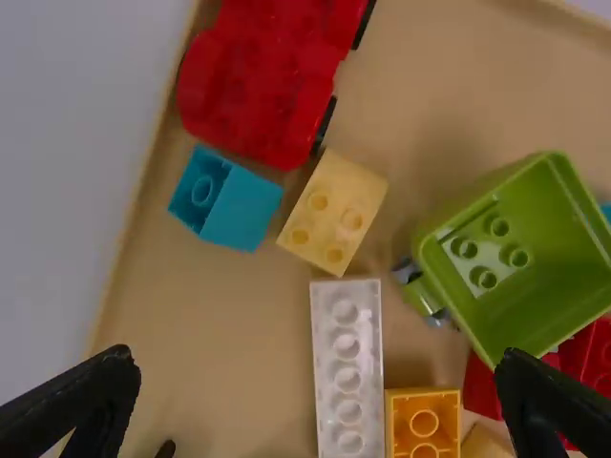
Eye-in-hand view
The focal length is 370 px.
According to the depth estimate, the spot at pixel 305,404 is 19.1cm from the camera.
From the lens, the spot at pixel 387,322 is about 18.8cm away.
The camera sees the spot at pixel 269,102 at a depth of 15.2cm.
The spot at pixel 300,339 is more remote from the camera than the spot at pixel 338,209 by 2.5cm.
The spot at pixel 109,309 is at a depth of 18.3cm.
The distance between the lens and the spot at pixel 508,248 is 16.4cm.
